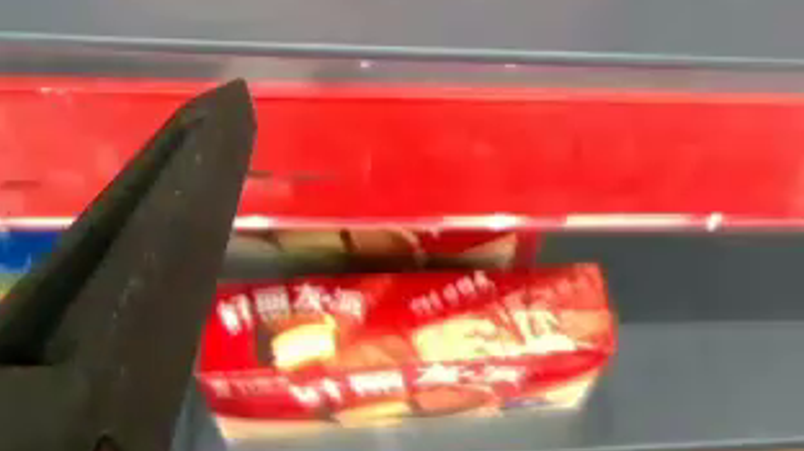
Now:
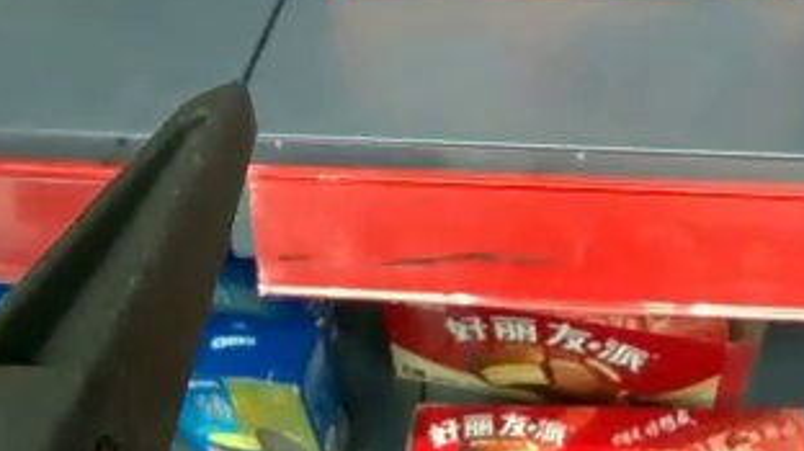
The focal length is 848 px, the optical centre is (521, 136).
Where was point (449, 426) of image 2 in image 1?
[239, 302]
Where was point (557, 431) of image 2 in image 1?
[353, 301]
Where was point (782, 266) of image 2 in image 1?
[581, 173]
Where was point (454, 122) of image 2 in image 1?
[212, 16]
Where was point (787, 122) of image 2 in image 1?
[591, 18]
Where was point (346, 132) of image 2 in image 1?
[72, 30]
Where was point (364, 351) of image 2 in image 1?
hidden
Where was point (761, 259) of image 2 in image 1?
[561, 166]
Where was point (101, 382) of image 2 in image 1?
on the gripper
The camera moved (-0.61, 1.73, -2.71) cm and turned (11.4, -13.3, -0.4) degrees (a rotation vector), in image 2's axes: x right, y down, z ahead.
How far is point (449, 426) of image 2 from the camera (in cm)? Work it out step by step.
Same point in image 1: (239, 302)
Lens distortion: small
Corrected for the turn = (239, 302) rotated by (-11.4, 13.3, 0.4) degrees = (434, 473)
Disparity in y = 473 − 426 = 47 px
Pixels from centre = 473 − 136 = 337 px
Depth = (focal length × move down − pixels from centre × move ahead) / disparity = (848 × 1.73 − 337 × (-2.71)) / 47 = (1467.04 − (-913.27)) / 47 = 2380.31 / 47 = 50.6 cm
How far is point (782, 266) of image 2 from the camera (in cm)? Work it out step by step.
Same point in image 1: (581, 173)
Lens distortion: small
Corrected for the turn = (581, 173) rotated by (-11.4, 13.3, 0.4) degrees = (791, 354)
Disparity in y = 354 − 266 = 88 px
Pixels from centre = 354 − 136 = 218 px
Depth = (focal length × move down − pixels from centre × move ahead) / disparity = (848 × 1.73 − 218 × (-2.71)) / 88 = (1467.04 − (-590.78)) / 88 = 2057.82 / 88 = 23.4 cm
